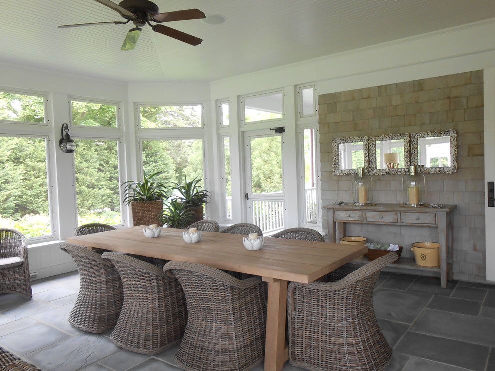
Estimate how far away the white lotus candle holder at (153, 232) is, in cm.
372.7
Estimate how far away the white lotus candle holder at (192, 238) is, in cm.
337.5
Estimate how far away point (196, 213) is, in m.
6.14
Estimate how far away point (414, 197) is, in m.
4.46
